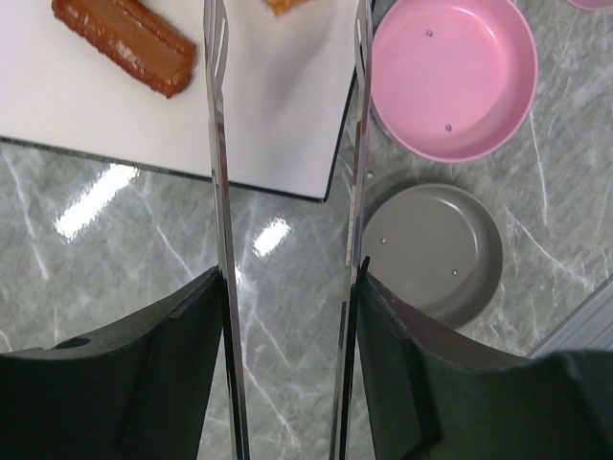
L/R offset to the brown sausage located at (141, 42) from the tips, in cm? Tell me briefly.
Answer:
About 8 cm to the left, I think.
How far does the TCP still need to travel forward to reach the level of the brown sausage located at (141, 42), in cm? Tell me briefly.
Answer:
12 cm more.
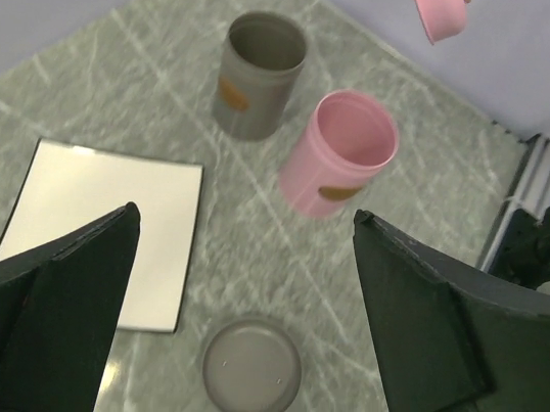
How far does the TCP still need to travel forward to reach the level of the grey lid, in cm? Tell me briefly.
Answer:
4 cm more.
